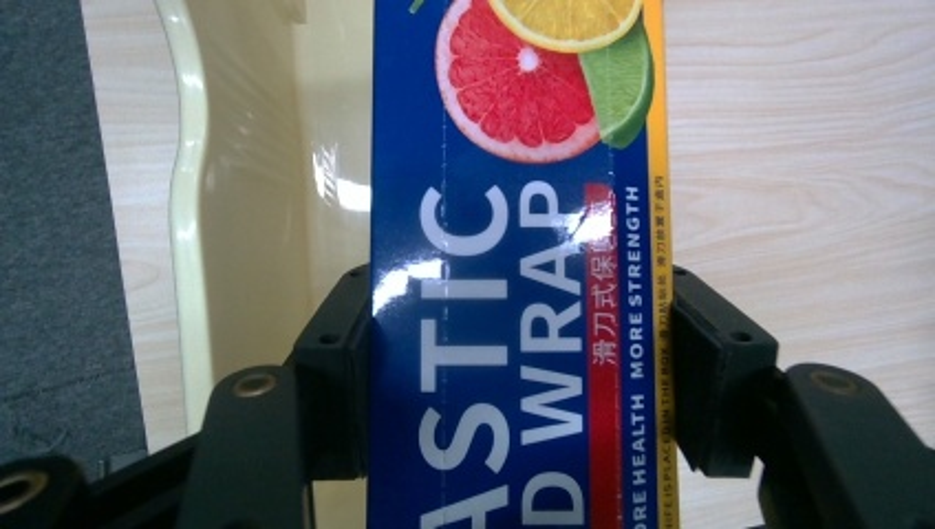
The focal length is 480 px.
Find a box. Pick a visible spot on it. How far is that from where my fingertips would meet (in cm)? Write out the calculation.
Where the fingertips would meet: at (508, 296), depth ≈ 11.4 cm
Box: at (521, 384), depth ≈ 8.0 cm
Forward = object depth − fingertip depth = 8.0 − 11.4 = -3.4 cm
Right of the fingertips ≈ -0.1 cm
Down from the fingertips ≈ 1.3 cm
Total distance = √(forward² + right² + down²) = √((-3.4)² + (-0.1)² + 1.3²) = 3.6 cm
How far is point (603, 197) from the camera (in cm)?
8.4
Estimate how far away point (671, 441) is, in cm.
8.2
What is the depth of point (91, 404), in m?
0.961
